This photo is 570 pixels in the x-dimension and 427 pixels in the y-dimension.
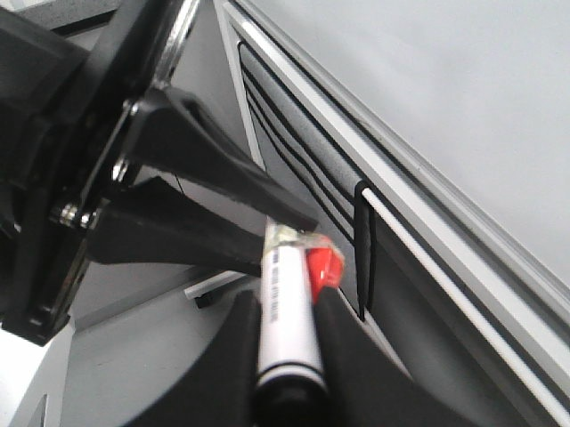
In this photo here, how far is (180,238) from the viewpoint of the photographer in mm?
151

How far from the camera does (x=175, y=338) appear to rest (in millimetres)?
1150

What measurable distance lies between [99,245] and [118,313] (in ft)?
3.767

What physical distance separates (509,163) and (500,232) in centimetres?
5.0

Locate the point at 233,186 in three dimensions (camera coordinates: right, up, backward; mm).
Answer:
(-19, 6, -149)

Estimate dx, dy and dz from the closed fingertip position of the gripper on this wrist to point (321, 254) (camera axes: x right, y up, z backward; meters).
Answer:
(0.010, 0.016, -0.022)

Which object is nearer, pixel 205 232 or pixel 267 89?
pixel 205 232

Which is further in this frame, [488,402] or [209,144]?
[488,402]

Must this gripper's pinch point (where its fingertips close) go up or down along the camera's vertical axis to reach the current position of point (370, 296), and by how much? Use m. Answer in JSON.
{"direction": "down", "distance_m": 0.098}

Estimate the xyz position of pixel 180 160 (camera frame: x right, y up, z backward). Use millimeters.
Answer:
(-35, 14, -143)

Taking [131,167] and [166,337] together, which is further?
[166,337]

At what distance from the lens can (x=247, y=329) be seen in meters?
0.090

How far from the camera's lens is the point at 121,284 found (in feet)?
3.627

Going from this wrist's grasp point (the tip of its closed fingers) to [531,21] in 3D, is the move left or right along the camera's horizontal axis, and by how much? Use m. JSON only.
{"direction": "right", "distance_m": 0.105}

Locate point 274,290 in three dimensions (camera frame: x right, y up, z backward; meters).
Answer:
(-0.003, -0.021, -0.107)

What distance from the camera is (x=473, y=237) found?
1.042 ft

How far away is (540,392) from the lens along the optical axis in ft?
0.988

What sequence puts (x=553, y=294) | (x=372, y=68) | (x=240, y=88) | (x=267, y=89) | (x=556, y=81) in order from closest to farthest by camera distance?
(x=556, y=81) < (x=553, y=294) < (x=372, y=68) < (x=267, y=89) < (x=240, y=88)

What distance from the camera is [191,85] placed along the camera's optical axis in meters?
0.804

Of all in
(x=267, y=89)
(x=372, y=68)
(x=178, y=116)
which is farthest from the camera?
(x=267, y=89)

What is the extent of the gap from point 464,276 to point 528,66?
6.62 inches

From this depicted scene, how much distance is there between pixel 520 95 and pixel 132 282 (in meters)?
1.070

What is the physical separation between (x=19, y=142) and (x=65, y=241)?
48 millimetres

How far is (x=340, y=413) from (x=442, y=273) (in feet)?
1.088

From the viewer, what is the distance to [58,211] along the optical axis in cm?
14.5

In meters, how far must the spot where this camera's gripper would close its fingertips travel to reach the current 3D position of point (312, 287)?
0.013

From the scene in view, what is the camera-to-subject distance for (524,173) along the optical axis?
231mm
